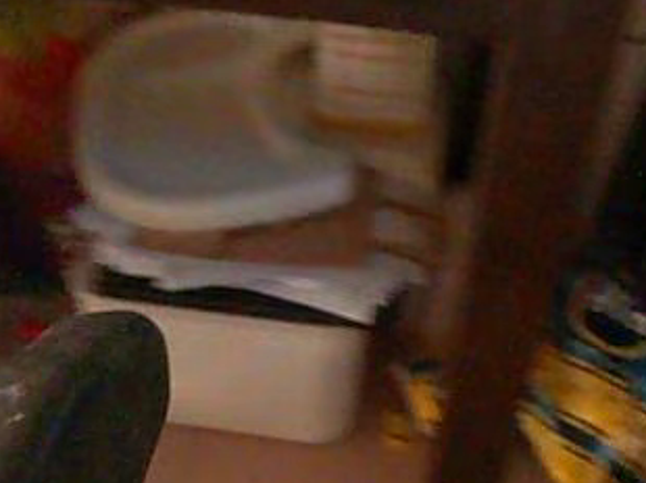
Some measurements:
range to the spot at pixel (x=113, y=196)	84.5 cm
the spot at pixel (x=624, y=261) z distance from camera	92.7 cm
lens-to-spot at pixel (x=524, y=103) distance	43.8 cm
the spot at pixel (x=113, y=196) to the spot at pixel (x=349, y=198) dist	23.1 cm
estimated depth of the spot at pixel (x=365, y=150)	91.7 cm
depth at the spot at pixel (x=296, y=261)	82.3 cm
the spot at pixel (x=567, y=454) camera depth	79.1 cm
